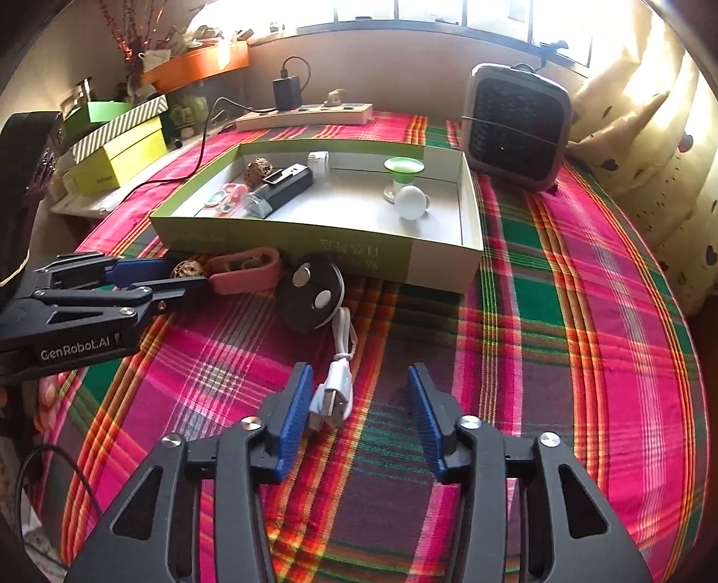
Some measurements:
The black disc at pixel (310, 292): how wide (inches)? 1.5 inches
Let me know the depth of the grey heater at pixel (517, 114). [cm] 19.2 centimeters
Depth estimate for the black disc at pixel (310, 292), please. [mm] 135 millimeters
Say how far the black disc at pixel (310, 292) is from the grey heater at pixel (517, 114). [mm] 261 millimeters
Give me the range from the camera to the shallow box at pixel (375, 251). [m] 0.146 meters
